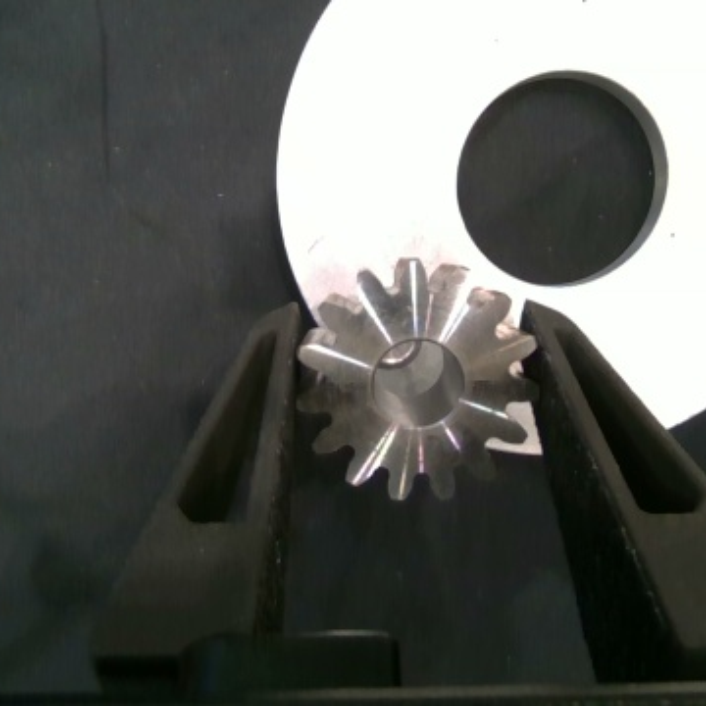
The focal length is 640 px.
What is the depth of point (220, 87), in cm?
15.4
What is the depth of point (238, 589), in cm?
6.8
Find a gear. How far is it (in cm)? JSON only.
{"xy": [414, 352], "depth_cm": 10.8}
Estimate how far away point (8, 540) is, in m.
0.182
